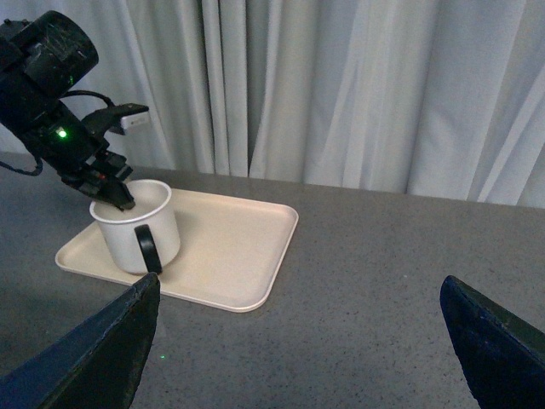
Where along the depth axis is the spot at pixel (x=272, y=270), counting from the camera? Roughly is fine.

45 cm

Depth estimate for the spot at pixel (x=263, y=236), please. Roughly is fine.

52 cm

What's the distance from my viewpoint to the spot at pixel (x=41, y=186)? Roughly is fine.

67 cm

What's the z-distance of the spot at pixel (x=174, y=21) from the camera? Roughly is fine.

55 cm

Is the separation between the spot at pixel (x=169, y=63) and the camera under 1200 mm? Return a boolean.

true

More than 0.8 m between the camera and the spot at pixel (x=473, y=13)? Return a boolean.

false

